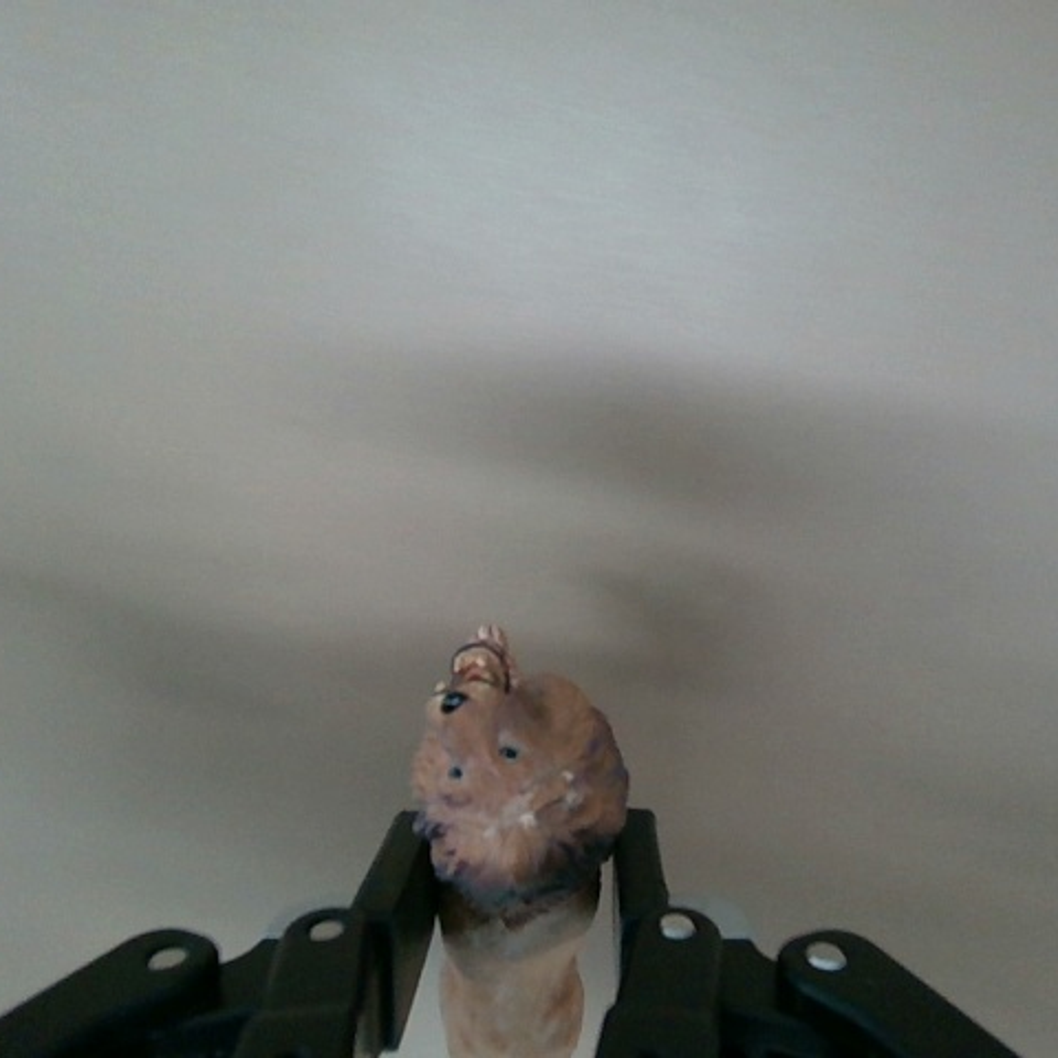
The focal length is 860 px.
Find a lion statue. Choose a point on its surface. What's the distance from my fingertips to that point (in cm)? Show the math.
Where the fingertips would meet: pixel (522, 861), depth ≈ 16.4 cm
Lion statue: pixel (516, 794), depth ≈ 12.1 cm
Ahead = object depth - fingertip depth = 12.1 - 16.4 = -4.3 cm
Right of the fingertips ≈ 0.2 cm
Down from the fingertips ≈ -2.6 cm
Total distance = sqrt(ahead^2 + right^2 + down^2) = sqrt((-4.3)^2 + 0.2^2 + (-2.6)^2) = 5.0 cm
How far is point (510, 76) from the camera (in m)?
0.261
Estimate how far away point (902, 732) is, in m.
0.311
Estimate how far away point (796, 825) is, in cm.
32.5
